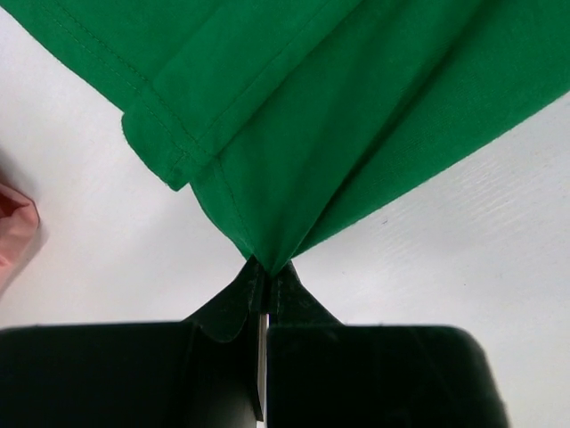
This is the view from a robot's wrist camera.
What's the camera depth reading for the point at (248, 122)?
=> 5.2 in
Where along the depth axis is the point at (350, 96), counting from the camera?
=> 4.9 in
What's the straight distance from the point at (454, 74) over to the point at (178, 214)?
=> 5.5 in
